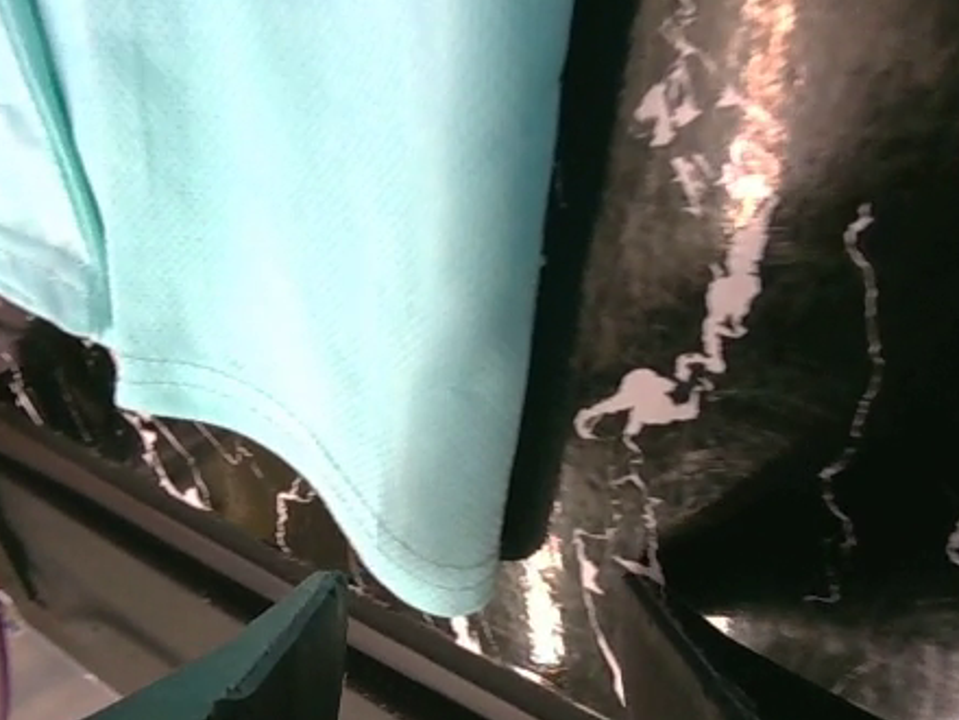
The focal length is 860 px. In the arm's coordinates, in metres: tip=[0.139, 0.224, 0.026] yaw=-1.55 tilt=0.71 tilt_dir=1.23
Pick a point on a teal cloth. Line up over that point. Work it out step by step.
Teal cloth: at (256, 166)
Spot straight below the gripper: (538, 540)
Gap right in the image: about -0.053 m
Gap up in the image: about 0.062 m
Image right, in the arm's axes = (cos(yaw), sin(yaw)) = (cos(-1.55), sin(-1.55)) = (0.021, -1.000)
Image up, in the arm's axes = (-sin(yaw), cos(yaw)) = (1.000, 0.021)
Move = gap right * image right + gap up * image up = -0.053 * (0.021, -1.000) + 0.062 * (1.000, 0.021) = (0.061, 0.054) m
New position = tip + move = (0.139, 0.224) + (0.061, 0.054) = (0.200, 0.278) m
Length of the move = sqrt(0.061^2 + 0.054^2) = 0.081 m
Lined up to begin with (within 0.02 m)? 0.081 >= 0.02, so no
